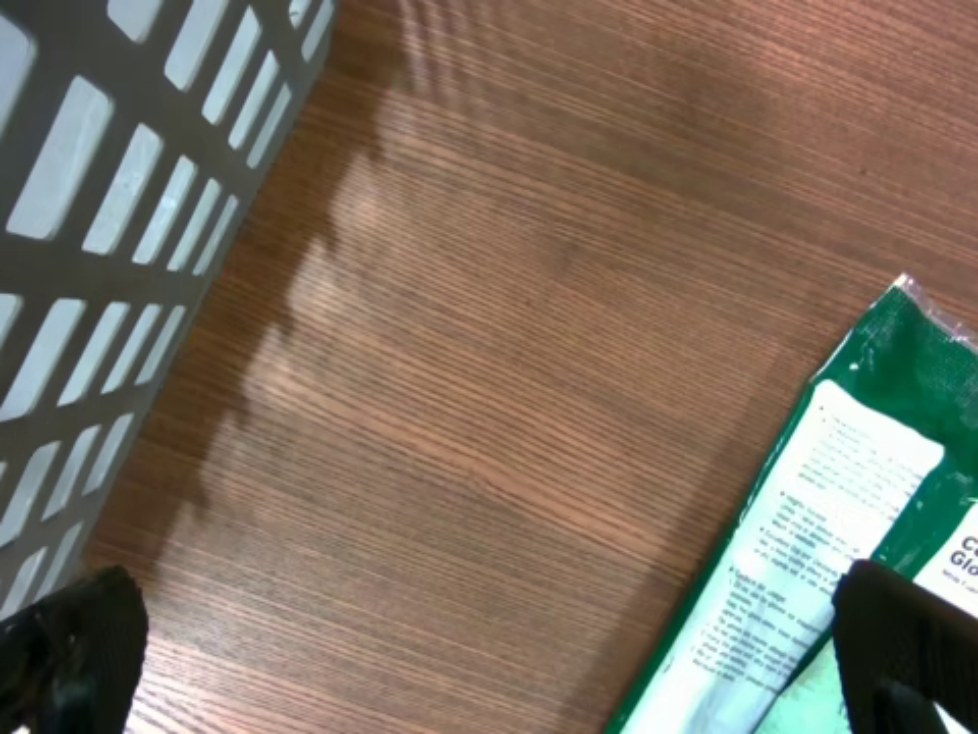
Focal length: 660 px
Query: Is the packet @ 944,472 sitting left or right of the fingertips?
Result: Right.
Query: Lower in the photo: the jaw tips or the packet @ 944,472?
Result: The jaw tips.
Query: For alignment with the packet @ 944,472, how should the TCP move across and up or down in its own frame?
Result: 0.169 m to the right; 0.070 m down.
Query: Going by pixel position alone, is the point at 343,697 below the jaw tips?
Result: Yes.
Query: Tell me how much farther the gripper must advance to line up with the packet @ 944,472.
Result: 0.133 m.
